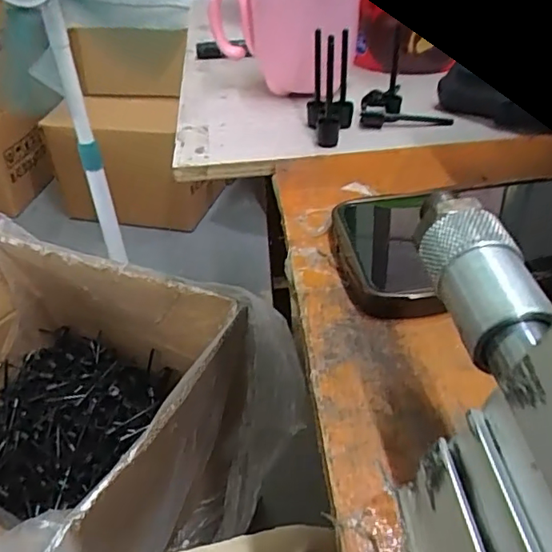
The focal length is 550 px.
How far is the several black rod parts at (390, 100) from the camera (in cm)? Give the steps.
Edge pixels: (399, 24), (399, 121)
Physical size ≈ 6.7 cm
Size in the image = 121 − 24 = 97 px
Depth = focal length × physical size ÷ size in the image = 550 × 6.7 ÷ 97 = 38.0 cm
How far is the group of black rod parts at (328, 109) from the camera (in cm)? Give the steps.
Edge pixels: (330, 35), (330, 148)
Physical size ≈ 7.3 cm
Size in the image = 148 − 35 = 113 px
Depth = focal length × physical size ÷ size in the image = 550 × 7.3 ÷ 113 = 35.5 cm
